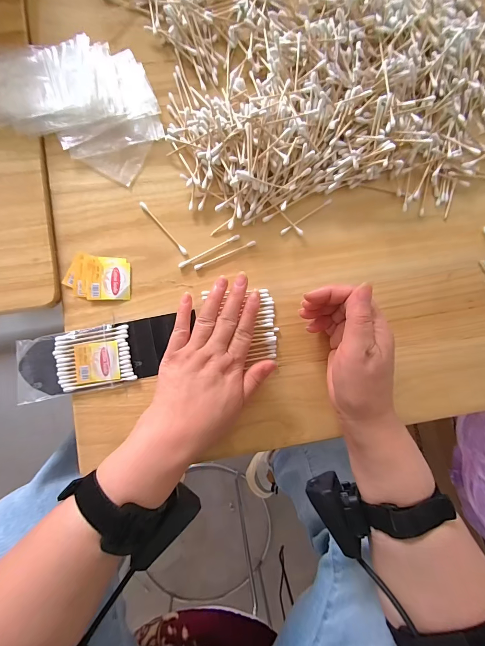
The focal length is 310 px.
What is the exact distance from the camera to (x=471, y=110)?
0.36 metres

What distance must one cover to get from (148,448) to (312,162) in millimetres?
321

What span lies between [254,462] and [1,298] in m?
0.64

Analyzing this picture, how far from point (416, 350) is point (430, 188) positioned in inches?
7.62

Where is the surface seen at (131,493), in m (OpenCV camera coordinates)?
(-0.085, 0.131, 0.233)

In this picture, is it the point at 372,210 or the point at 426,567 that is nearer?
the point at 426,567

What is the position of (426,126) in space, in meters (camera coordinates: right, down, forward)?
(0.212, -0.227, 0.352)

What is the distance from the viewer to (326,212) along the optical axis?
349mm

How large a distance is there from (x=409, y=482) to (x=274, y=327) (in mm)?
181

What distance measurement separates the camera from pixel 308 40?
321 millimetres

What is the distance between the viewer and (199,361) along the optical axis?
28.0cm

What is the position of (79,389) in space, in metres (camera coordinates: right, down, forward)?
(-0.165, 0.067, 0.309)

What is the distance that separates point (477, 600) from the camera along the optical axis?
0.24 m

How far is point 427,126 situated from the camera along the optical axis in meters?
0.35

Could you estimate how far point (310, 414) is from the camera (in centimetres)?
33.4

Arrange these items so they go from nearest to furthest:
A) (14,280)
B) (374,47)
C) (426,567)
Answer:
(426,567), (14,280), (374,47)

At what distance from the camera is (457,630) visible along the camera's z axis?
0.776 feet

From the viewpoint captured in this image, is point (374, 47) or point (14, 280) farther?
point (374, 47)

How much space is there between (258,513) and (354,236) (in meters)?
0.80

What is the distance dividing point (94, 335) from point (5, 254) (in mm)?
119

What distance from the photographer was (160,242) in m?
0.33

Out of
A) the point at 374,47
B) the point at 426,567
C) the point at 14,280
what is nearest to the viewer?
the point at 426,567

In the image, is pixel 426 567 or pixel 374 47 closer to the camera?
pixel 426 567
